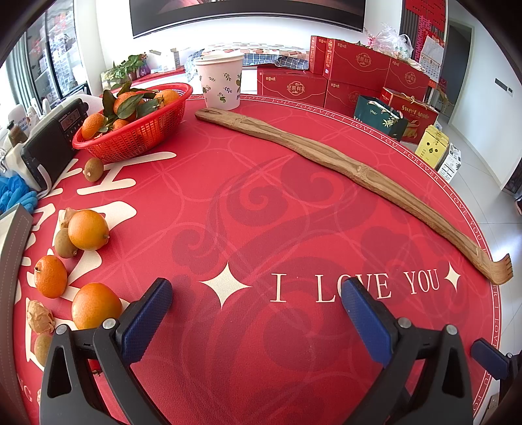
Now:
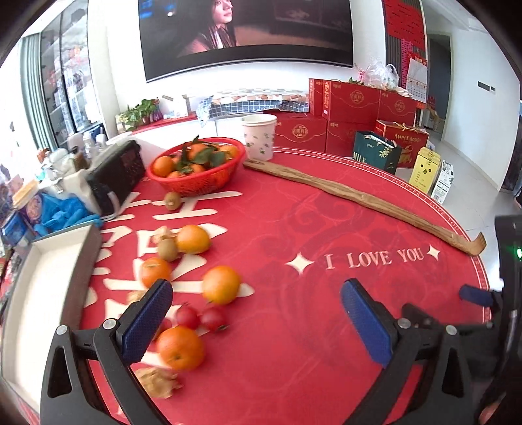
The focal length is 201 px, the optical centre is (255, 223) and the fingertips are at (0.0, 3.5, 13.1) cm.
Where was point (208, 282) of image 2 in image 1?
[74, 307]
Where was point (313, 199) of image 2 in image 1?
[278, 165]
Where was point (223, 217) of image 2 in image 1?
[140, 191]
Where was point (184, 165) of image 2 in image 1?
[109, 122]
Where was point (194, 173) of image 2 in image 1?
[112, 131]
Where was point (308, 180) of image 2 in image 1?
[276, 137]
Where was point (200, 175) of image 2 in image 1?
[115, 132]
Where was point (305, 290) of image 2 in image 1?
[223, 337]
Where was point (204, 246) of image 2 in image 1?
[96, 240]
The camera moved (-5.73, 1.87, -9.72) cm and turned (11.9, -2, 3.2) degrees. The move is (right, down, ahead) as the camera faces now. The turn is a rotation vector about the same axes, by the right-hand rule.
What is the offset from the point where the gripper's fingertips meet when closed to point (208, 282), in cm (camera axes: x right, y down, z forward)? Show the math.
In image 1: (74, 307)
Lens distortion: too large to triangulate
Estimated depth: about 15.8 cm
Right of the camera: about -3.9 cm
Down from the camera: about 4.9 cm
Offset = (right, down, depth) - fingertips = (-3.9, 4.9, 15.8) - (0.0, 3.5, 13.1) = (-3.9, 1.4, 2.7) cm
Between the fingers? no
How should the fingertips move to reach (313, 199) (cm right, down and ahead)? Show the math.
In image 1: (278, 165)
Lens distortion: small
With the camera's turn undone = (278, 165) rotated by (-11.9, 2, -3.2) degrees = (282, 207)
Parallax in x = 282 - 313 = -31 px
Pixels from centre = 282 - 255 = 27 px
Depth = (focal length * move right - pixels from centre * move ahead) / parallax = (201 * (-5.73) - 27 * (-9.72)) / (-31) = (-1151.73 - (-262.44)) / (-31) = -889.29 / (-31) = 28.7 cm
Right of the camera: about 8.5 cm
Down from the camera: about -3.6 cm
Offset = (right, down, depth) - fingertips = (8.5, -3.6, 28.7) - (0.0, 3.5, 13.1) = (8.5, -7.1, 15.6) cm
Between the fingers? no
